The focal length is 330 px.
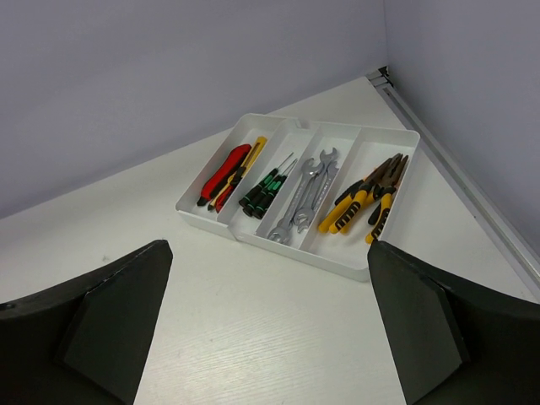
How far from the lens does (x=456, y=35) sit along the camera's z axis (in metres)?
0.436

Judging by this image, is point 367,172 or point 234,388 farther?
point 367,172

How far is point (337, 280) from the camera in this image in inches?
18.03

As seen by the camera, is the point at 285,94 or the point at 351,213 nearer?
the point at 351,213

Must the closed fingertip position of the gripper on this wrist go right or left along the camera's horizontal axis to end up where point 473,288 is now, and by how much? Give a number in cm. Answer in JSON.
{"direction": "right", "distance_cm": 5.4}

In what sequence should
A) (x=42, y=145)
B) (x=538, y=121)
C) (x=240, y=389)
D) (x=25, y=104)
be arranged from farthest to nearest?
(x=42, y=145)
(x=25, y=104)
(x=240, y=389)
(x=538, y=121)

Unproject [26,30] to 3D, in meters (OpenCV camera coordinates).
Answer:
(-0.424, -0.300, 0.579)

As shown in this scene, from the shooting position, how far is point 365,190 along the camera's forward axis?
49.5 centimetres

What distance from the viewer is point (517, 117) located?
0.379 metres

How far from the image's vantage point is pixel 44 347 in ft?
0.226

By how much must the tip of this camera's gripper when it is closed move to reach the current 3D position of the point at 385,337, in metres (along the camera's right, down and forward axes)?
(0.141, 0.142, 0.244)

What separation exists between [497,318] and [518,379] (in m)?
0.011

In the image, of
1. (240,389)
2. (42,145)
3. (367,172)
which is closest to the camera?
(240,389)

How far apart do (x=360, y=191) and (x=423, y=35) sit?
276 mm

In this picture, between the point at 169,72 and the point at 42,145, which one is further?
the point at 42,145

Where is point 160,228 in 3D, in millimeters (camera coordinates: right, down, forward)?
(-204, 52, 638)

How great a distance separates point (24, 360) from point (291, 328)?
40.7 cm

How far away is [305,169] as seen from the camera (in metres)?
0.599

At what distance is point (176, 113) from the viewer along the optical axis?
74.2cm

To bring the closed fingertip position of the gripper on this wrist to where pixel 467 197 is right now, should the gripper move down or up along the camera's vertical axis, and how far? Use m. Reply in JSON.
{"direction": "up", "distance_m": 0.026}

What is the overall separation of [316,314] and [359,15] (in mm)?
569

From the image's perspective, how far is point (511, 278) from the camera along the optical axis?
0.388m

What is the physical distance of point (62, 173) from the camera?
2.658 ft

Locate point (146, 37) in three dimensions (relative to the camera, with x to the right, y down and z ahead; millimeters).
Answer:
(-226, -307, 618)

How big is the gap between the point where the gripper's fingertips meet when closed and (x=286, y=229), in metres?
0.383

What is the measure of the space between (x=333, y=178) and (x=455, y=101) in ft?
0.710

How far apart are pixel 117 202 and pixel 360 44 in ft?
2.054
